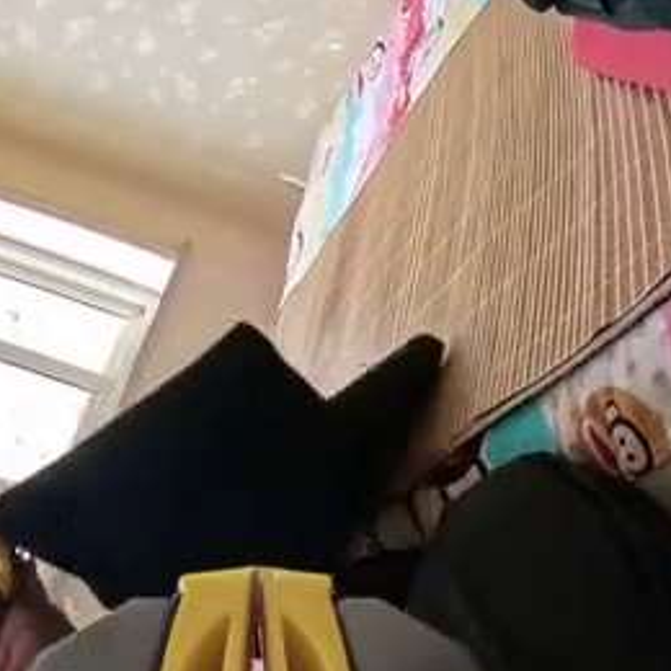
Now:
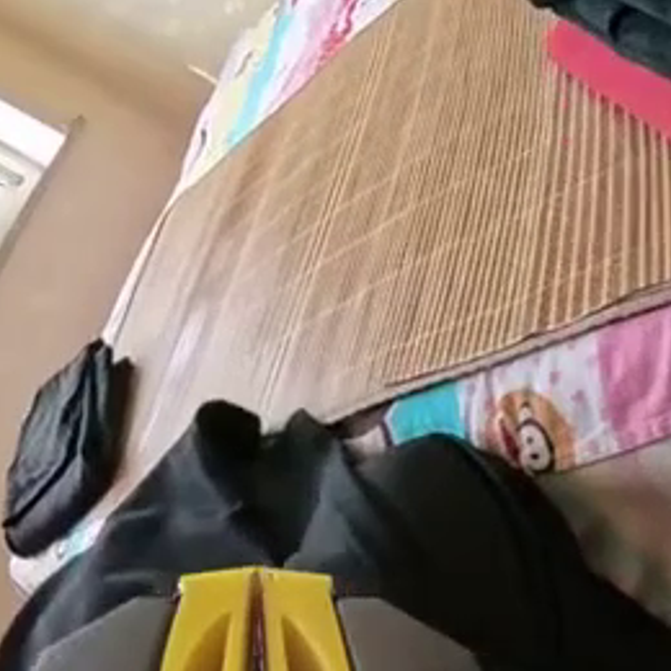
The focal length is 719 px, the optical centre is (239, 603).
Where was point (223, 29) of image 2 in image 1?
[303, 133]
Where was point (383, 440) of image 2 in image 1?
[479, 473]
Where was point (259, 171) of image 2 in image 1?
[351, 254]
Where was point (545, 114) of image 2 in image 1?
[586, 119]
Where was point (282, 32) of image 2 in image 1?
[354, 121]
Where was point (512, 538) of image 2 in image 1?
[616, 544]
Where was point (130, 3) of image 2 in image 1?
[211, 125]
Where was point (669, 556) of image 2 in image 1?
out of view
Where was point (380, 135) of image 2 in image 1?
[447, 189]
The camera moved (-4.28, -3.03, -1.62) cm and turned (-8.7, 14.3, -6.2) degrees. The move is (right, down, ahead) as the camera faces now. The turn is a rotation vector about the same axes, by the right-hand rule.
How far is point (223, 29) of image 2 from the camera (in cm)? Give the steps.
In image 1: (303, 133)
Lens distortion: too large to triangulate
Depth by eye ≈ 160.0 cm
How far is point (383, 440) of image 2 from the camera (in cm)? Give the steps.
In image 1: (479, 473)
Lens distortion: too large to triangulate
Depth by eye ≈ 48.9 cm
